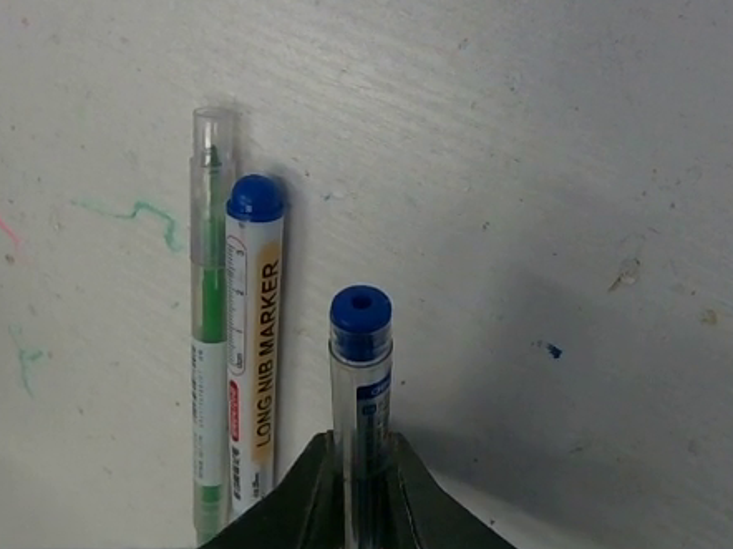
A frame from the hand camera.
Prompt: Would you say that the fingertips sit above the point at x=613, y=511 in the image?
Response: Yes.

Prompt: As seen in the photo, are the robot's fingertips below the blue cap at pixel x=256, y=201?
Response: Yes.

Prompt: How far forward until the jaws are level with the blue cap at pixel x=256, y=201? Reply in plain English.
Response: Along the tool axis, the blue cap at pixel x=256, y=201 sits beyond the tool tip by 0.8 in.

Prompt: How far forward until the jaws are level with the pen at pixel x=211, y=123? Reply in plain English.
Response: Along the tool axis, the pen at pixel x=211, y=123 sits beyond the tool tip by 1.3 in.

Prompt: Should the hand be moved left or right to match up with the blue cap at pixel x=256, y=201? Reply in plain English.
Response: The blue cap at pixel x=256, y=201 is positioned to the gripper's left.

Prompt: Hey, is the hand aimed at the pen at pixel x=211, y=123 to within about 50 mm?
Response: no

